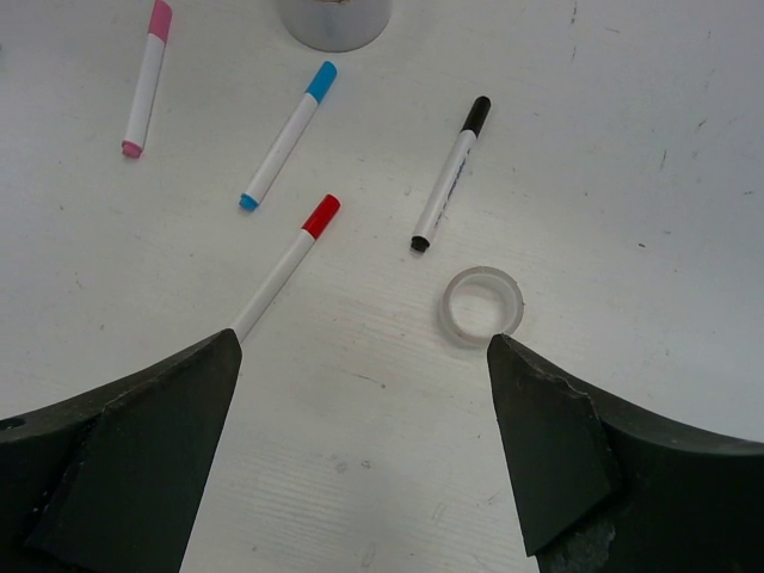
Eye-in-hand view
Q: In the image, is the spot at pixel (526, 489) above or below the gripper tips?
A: Below.
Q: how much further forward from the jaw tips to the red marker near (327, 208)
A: 0.159 metres.
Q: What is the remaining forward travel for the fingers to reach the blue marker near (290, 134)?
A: 0.206 metres.
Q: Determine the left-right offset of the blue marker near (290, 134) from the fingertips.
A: 0.058 metres to the left.
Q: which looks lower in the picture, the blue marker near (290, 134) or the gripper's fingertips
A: The gripper's fingertips.
